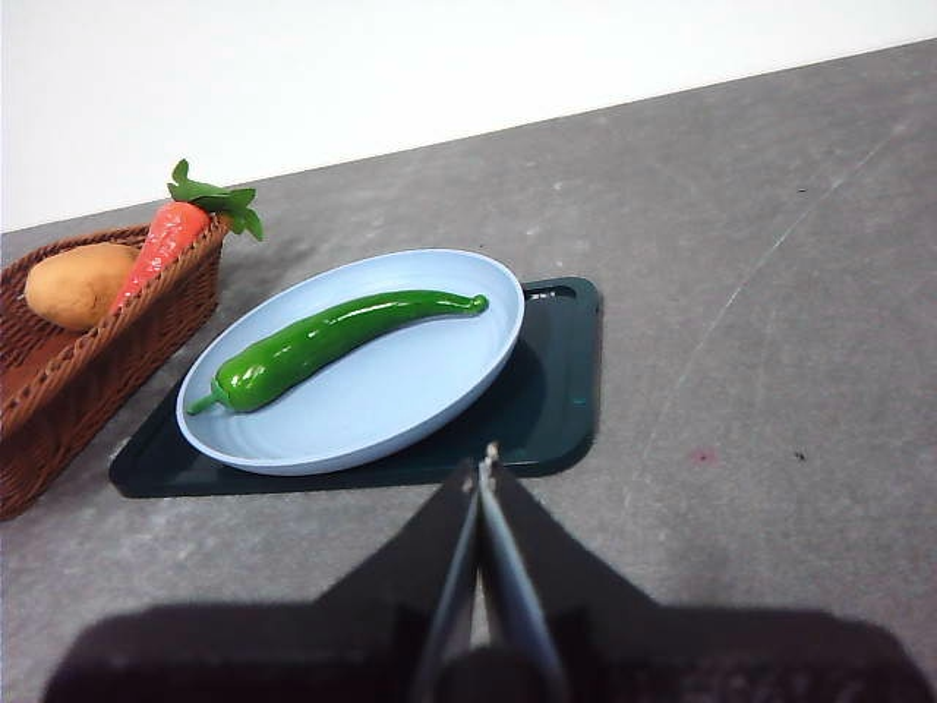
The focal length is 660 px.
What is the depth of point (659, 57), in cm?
65.2
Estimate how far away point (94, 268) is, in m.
0.470
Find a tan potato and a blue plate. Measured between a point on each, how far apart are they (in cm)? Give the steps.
Tan potato: at (73, 286), depth ≈ 46.6 cm
Blue plate: at (388, 394), depth ≈ 35.7 cm
Offset in the image plane ≈ 24.6 cm
Depth offset = 46.6 - 35.7 = 10.9 cm
Distance = √(offset in the image plane² + depth offset²) = √(24.6² + 10.9²) = 26.9 cm
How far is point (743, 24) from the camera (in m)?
0.626
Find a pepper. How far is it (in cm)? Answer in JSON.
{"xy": [278, 362], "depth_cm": 36.8}
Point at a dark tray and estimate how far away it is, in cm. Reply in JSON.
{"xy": [535, 410], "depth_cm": 32.0}
